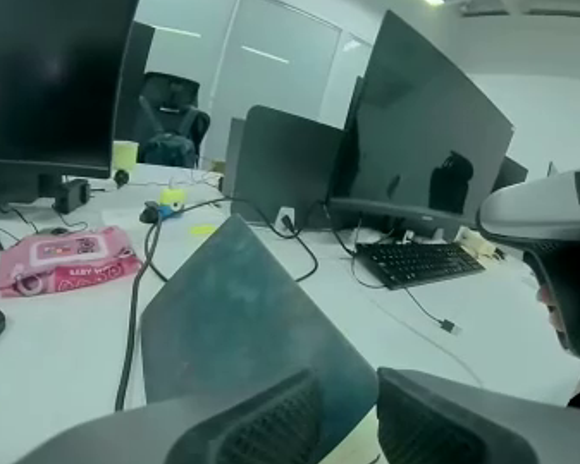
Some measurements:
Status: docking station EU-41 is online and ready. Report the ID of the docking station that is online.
EU-41
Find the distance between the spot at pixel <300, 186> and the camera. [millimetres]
The camera is separated from the spot at pixel <300, 186> by 579 millimeters.
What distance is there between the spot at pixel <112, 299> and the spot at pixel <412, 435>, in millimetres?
Straight-line distance, the spot at pixel <112, 299> to the spot at pixel <412, 435>: 318 millimeters.
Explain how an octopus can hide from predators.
An octopus can change the colour and texture of its skin to blend in with its surroundings.
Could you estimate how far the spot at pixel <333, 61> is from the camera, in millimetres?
From the viewpoint of this photo, the spot at pixel <333, 61> is 3039 millimeters away.
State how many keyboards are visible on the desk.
One
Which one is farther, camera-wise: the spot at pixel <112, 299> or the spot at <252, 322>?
Of the spot at pixel <112, 299> and the spot at <252, 322>, the more distant from the viewpoint is the spot at pixel <112, 299>.
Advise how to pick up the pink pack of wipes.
Grip its sides gently without squeezing hard
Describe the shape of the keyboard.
Long and rectangular
